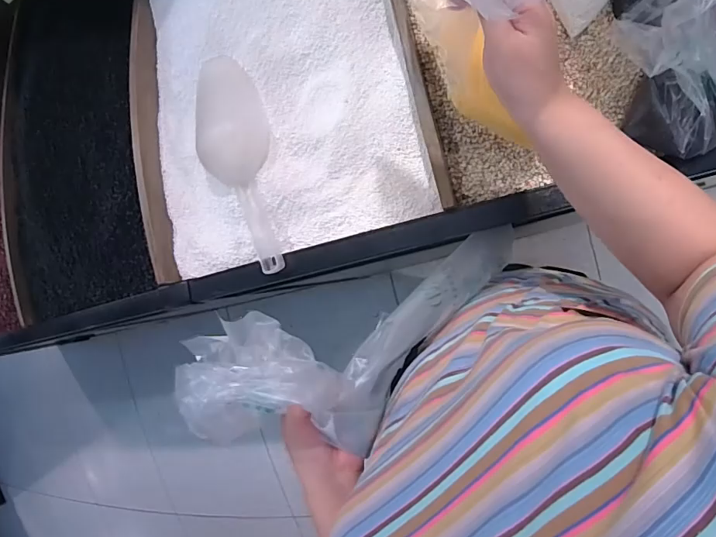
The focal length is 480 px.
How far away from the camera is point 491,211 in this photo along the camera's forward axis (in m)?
0.522

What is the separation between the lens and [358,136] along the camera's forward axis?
556 millimetres

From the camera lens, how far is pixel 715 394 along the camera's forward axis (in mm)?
175

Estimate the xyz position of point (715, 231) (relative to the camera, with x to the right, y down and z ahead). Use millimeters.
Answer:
(261, -24, 279)

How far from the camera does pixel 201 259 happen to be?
640 mm

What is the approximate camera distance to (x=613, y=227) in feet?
1.068

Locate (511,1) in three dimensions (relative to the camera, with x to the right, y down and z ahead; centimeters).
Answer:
(9.8, -18.6, 28.1)

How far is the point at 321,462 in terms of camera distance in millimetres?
404

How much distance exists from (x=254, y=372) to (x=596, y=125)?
0.966 ft

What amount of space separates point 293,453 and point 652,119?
0.492 meters

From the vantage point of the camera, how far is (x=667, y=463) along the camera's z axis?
162 millimetres

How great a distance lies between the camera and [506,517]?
8.18 inches

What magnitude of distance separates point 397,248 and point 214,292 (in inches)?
10.03

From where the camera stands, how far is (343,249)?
1.841 feet

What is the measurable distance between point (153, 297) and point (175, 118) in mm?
256

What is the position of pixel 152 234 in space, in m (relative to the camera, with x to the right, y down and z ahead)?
(-0.284, -0.040, 0.610)

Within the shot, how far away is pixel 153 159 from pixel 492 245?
18.91 inches
